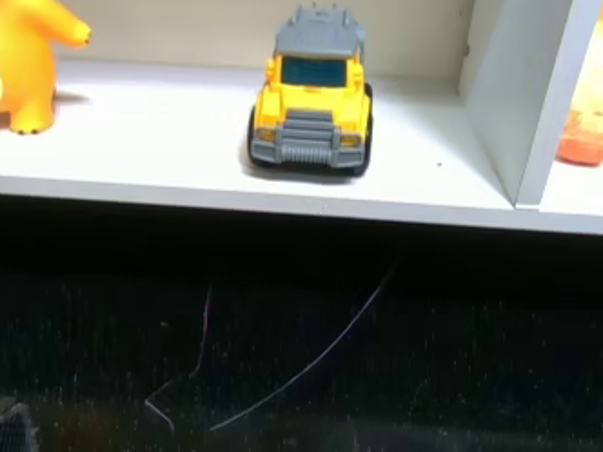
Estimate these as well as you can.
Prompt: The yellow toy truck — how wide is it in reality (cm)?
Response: About 5.3 cm

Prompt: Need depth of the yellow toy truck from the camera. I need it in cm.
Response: About 28.1 cm

